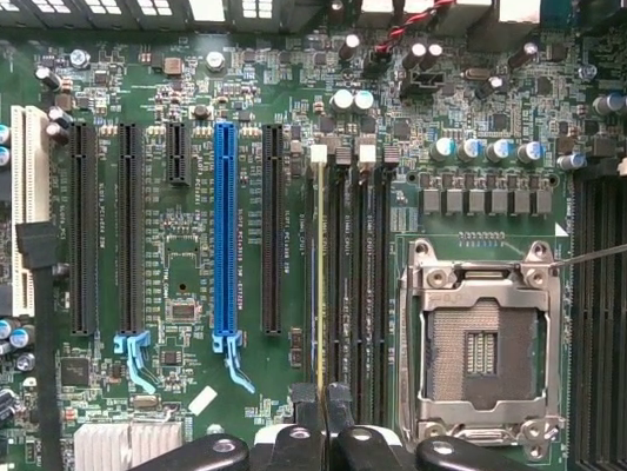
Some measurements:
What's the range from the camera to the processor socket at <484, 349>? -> 21.4 centimetres
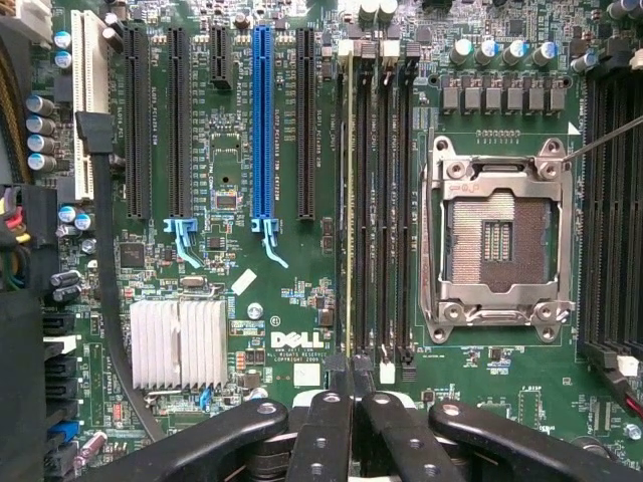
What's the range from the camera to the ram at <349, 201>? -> 17.0 centimetres
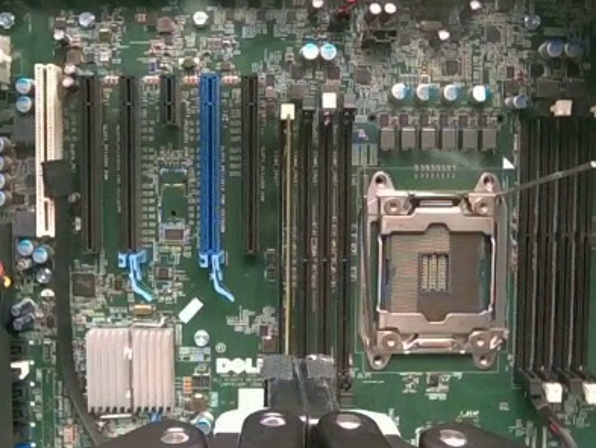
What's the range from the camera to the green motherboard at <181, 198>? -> 30.7 centimetres
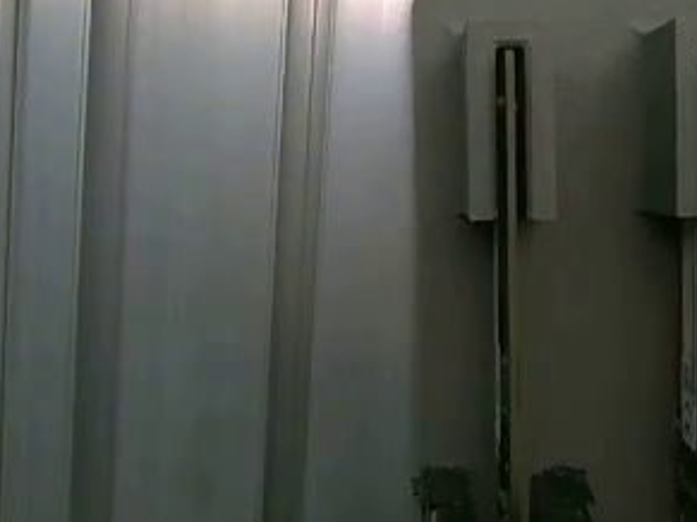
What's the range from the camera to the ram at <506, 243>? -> 16.1 centimetres
